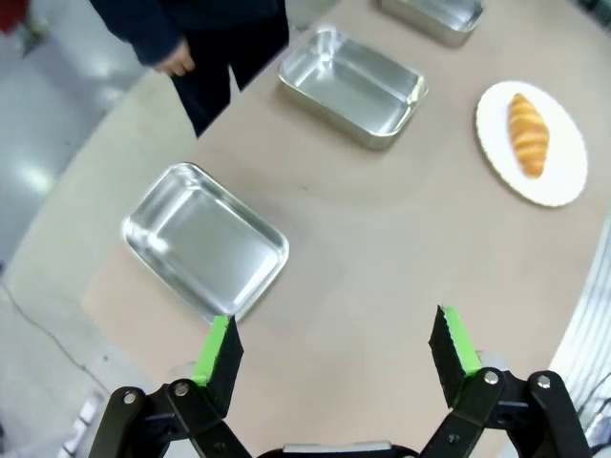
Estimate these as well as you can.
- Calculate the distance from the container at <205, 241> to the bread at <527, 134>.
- approx 0.481 m
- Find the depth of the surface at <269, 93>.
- 0.479 m.
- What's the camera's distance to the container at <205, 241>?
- Estimated at 0.427 m.
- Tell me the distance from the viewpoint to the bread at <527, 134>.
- That's 0.423 m.
